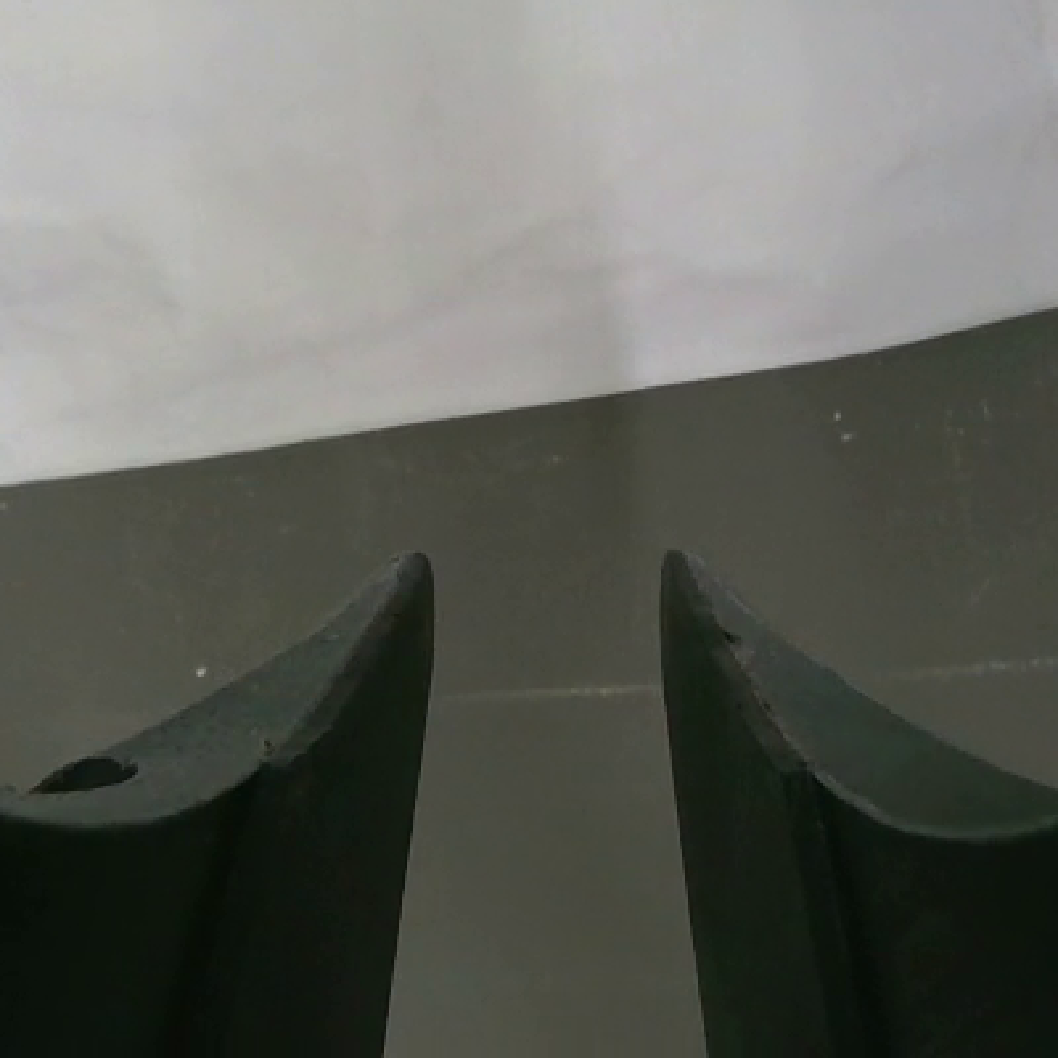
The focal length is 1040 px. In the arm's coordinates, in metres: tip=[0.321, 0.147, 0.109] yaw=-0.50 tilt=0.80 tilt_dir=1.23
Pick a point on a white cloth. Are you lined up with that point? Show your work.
White cloth: pixel (175, 120)
Going straight down, the gripper lands at: (616, 486)
Gap right in the picture: about -0.104 m
Gap up in the picture: about 0.084 m
Picture right, in the arm's axes = (cos(yaw), sin(yaw)) = (cos(-0.50), sin(-0.50)) = (0.878, -0.479)
Picture up, in the arm's axes = (-sin(yaw), cos(yaw)) = (0.479, 0.878)
Move = gap right * picture right + gap up * picture up = -0.104 * (0.878, -0.479) + 0.084 * (0.479, 0.878) = (-0.051, 0.124) m
Goal = tip + move = (0.321, 0.147) + (-0.051, 0.124) = (0.270, 0.271) m
Distance to move = sqrt((-0.051)^2 + 0.124^2) = 0.134 m
Lined up (within 0.02 m)? 0.134 >= 0.02, so no
